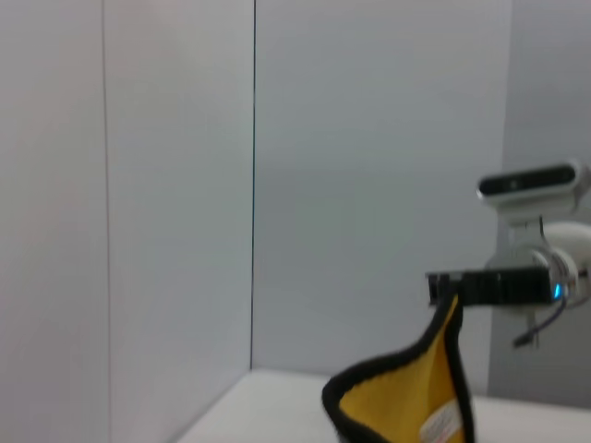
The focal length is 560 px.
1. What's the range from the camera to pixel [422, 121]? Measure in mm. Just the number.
828
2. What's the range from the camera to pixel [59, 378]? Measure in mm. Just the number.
489
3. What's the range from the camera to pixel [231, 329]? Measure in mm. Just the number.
848
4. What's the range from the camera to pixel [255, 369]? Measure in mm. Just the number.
925
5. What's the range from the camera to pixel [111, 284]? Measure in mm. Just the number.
553
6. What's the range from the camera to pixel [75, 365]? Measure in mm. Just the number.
508
